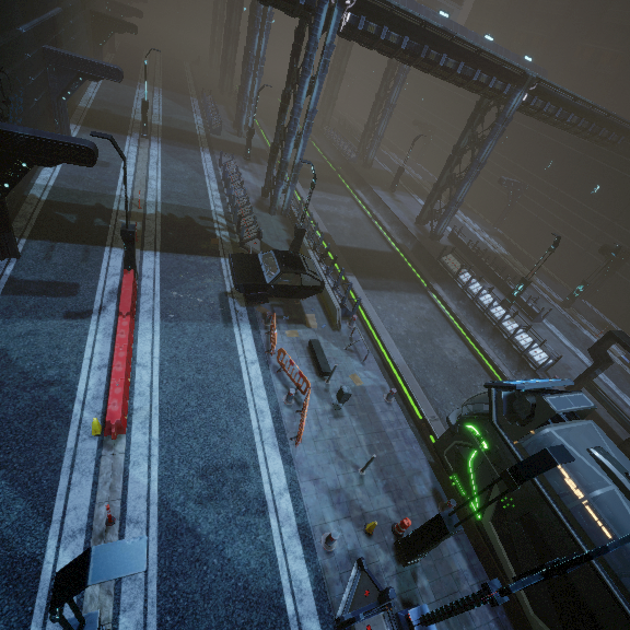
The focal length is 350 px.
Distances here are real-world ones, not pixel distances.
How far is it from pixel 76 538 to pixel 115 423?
2651 mm

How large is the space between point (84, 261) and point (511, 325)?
22.7 m

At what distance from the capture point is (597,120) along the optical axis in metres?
25.6

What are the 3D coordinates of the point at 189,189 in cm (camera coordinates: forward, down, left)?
(2273, -795, 796)

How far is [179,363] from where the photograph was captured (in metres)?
12.6

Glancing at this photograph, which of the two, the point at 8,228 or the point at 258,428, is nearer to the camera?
the point at 258,428

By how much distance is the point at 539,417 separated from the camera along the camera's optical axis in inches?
367

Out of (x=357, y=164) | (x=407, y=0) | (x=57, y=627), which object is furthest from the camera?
(x=357, y=164)

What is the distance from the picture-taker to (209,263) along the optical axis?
17.5 m

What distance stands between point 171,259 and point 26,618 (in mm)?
13150

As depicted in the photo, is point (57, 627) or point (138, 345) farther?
point (138, 345)

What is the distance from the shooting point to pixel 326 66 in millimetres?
18516

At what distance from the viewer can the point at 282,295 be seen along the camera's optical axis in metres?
15.1

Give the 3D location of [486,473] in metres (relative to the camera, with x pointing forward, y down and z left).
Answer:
(10.83, 5.02, -5.43)

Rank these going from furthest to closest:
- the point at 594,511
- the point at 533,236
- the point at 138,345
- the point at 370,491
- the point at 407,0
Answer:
the point at 533,236
the point at 407,0
the point at 138,345
the point at 370,491
the point at 594,511

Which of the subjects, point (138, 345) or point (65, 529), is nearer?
point (65, 529)

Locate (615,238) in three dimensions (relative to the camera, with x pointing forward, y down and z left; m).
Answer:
(28.11, -6.17, -24.53)

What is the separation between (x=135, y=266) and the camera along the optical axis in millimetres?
14367

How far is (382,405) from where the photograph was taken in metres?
13.9

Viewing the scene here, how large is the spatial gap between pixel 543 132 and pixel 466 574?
3916 centimetres

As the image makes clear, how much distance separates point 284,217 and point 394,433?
16.3 meters

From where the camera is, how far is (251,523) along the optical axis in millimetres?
9356

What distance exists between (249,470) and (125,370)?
4886mm
